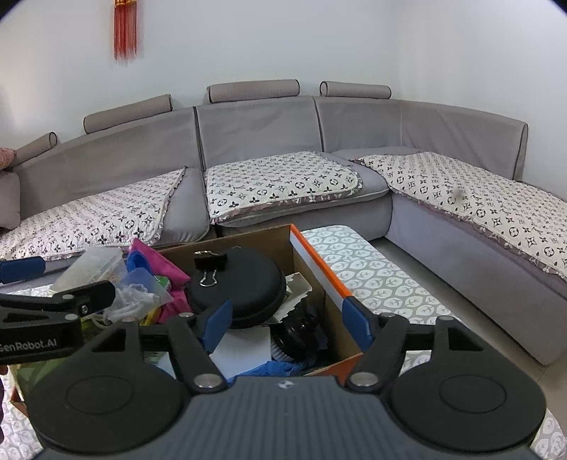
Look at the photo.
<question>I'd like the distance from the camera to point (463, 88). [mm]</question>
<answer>1208mm</answer>
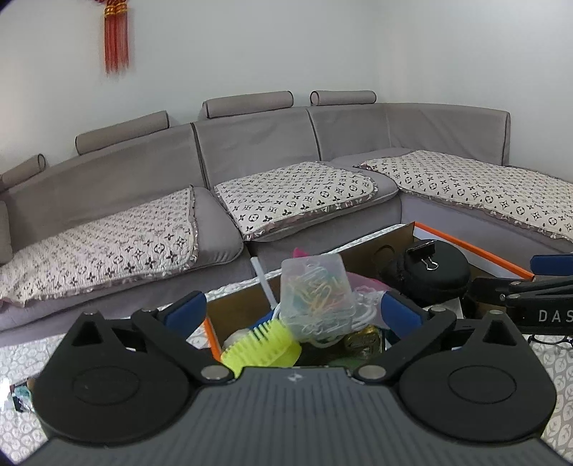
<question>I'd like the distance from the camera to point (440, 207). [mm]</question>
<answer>1018mm</answer>
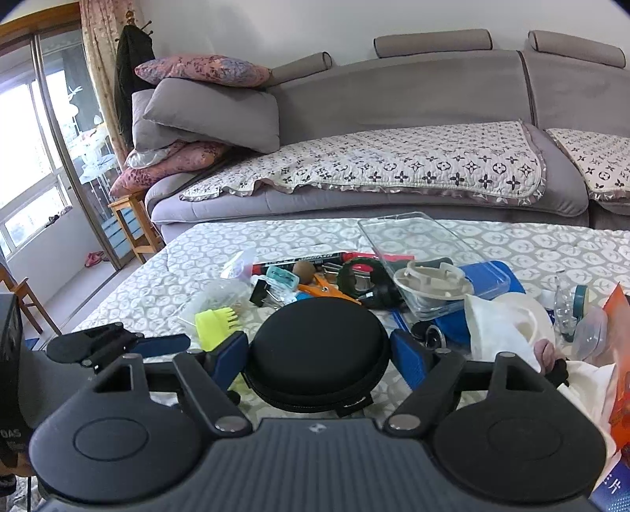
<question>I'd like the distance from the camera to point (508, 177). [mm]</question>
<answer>563mm</answer>
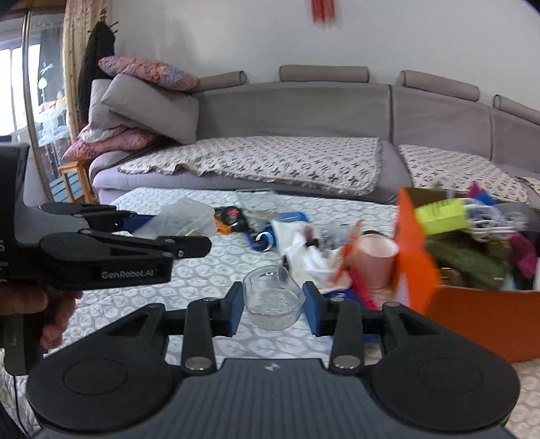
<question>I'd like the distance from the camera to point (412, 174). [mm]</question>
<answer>882mm</answer>
